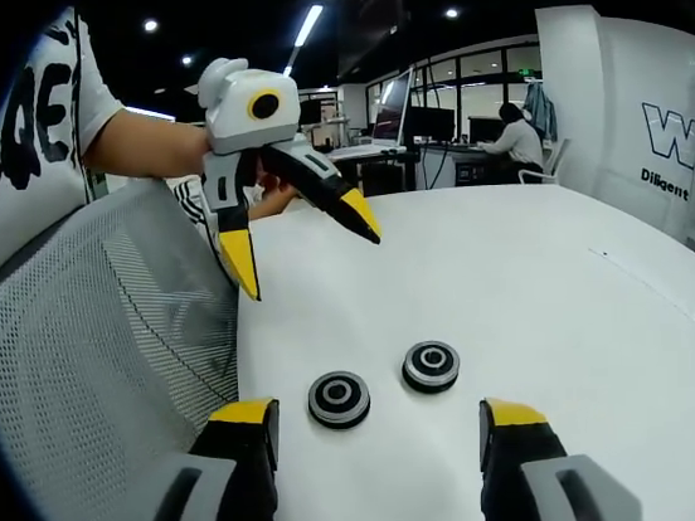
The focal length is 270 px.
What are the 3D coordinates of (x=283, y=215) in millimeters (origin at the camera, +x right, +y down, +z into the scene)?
(-150, -106, 609)

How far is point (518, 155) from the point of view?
1.553 meters

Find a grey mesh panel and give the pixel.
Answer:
(96, 334)

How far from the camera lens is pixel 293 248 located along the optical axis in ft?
1.396

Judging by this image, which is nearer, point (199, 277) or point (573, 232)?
point (199, 277)

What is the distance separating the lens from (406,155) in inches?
27.26

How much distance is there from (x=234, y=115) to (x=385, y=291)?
0.233 meters

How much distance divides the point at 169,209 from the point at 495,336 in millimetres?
382

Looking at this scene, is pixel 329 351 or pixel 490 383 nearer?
pixel 490 383

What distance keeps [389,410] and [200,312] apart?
0.217 meters

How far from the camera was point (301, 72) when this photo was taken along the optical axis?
3.825 meters

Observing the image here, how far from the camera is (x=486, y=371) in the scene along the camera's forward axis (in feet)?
0.578

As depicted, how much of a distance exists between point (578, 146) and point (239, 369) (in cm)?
236.0

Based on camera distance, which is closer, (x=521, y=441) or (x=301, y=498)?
(x=521, y=441)

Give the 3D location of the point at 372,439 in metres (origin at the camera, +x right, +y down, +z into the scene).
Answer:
(0.014, 0.115, 0.143)

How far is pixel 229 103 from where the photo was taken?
15.7 centimetres

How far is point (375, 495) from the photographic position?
0.107 metres

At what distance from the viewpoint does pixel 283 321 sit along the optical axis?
0.866 ft
